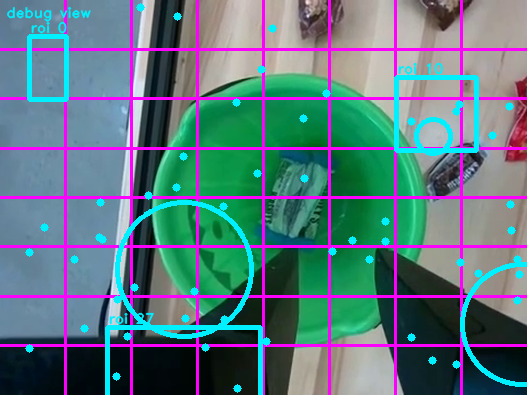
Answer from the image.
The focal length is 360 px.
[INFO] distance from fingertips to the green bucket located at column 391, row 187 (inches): 5.6
